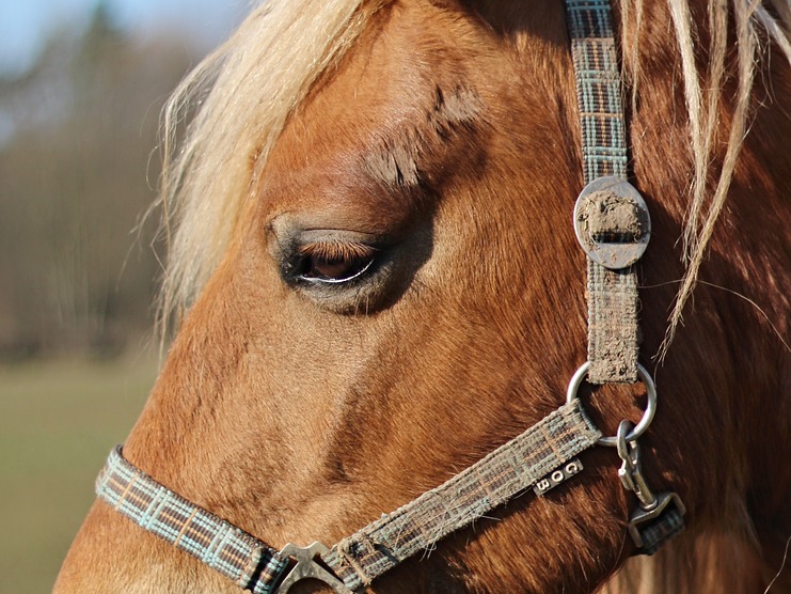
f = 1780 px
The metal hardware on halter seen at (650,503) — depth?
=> 98.1 centimeters
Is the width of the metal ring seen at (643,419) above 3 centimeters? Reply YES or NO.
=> YES
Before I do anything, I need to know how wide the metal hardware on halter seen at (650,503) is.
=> 2.8 centimeters
